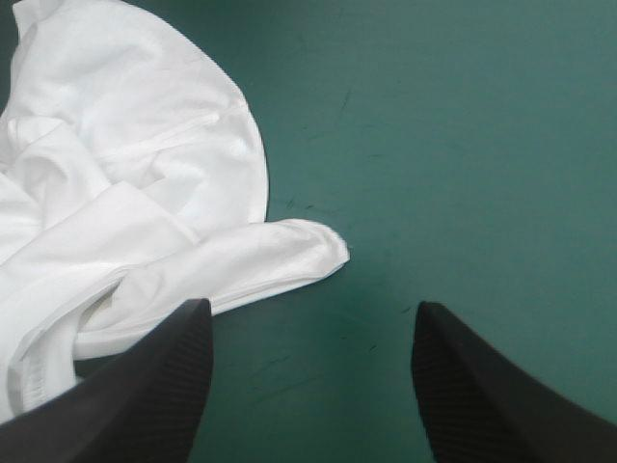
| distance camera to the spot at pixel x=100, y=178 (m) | 0.33 |
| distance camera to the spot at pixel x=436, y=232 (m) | 0.31 |
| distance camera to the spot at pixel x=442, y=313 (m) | 0.11 |
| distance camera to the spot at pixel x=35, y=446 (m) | 0.06 |
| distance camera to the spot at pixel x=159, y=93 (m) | 0.34 |
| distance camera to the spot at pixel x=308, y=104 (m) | 0.33 |
